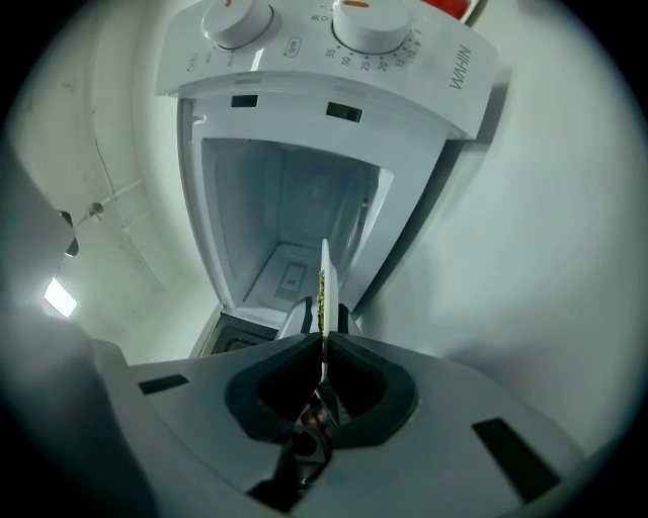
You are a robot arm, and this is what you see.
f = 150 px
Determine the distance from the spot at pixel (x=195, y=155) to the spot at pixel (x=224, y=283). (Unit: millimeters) 188
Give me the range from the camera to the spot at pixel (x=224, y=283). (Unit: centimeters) 22.3
